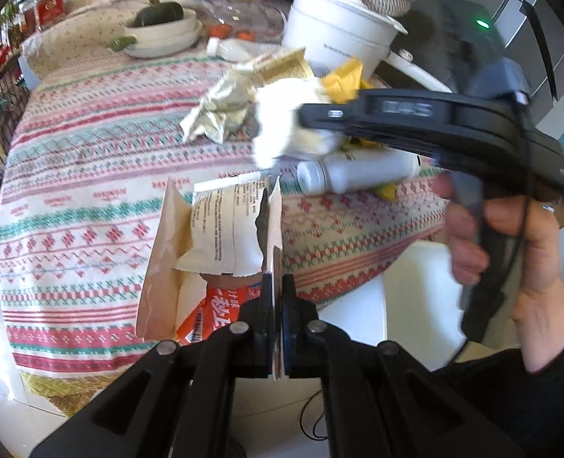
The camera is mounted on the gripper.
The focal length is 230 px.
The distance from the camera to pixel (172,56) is thirty-one centimetres.
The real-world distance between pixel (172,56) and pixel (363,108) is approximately forty-three centimetres.
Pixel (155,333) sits fourteen centimetres from the camera.
